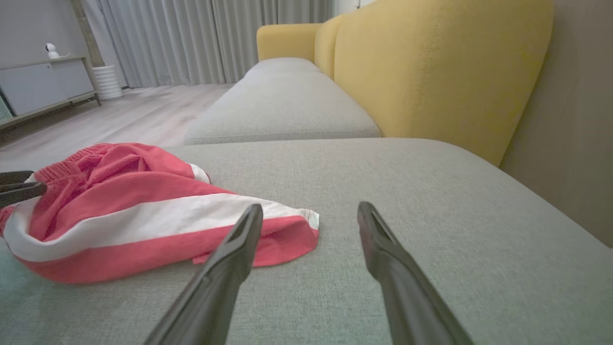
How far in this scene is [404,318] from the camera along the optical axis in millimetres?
62

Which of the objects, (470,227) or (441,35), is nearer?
(470,227)

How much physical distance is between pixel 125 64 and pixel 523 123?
439.8 cm

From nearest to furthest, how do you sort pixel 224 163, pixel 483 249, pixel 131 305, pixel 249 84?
pixel 131 305 < pixel 483 249 < pixel 224 163 < pixel 249 84

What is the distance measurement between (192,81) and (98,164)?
3.832 metres

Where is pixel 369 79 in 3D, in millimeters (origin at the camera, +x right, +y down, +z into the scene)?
(212, -376, 787)

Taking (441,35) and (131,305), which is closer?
(131,305)

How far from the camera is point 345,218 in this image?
0.809 feet

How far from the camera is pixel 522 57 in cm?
48.5

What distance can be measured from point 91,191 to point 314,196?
207 millimetres

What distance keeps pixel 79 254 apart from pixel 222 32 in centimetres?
382.6

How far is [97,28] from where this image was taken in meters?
2.754

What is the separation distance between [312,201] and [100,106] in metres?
3.260

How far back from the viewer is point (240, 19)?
309.2cm

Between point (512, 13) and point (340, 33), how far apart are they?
3.245ft

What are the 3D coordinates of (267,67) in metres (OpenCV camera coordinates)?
(-0.284, -0.898, 1.697)

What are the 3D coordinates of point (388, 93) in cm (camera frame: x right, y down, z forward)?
(22.5, -27.2, 64.8)

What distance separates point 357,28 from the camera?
0.936 meters

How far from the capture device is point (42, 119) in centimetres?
217.0

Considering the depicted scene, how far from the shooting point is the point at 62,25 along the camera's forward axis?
90.93 inches

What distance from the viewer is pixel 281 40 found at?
2473mm

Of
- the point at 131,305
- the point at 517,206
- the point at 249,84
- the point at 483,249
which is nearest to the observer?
the point at 131,305

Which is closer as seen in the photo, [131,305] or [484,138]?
[131,305]
